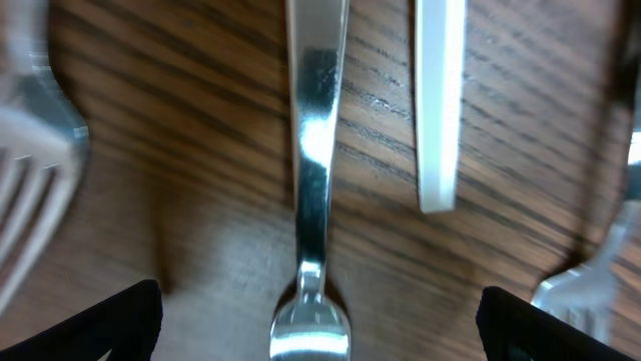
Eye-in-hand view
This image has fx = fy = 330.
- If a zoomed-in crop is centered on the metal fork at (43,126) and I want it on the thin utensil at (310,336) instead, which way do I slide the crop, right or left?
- Right
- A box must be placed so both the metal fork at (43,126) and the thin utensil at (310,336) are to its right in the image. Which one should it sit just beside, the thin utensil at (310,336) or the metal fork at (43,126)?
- The metal fork
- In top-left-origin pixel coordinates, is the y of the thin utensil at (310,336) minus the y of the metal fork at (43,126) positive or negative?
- Positive
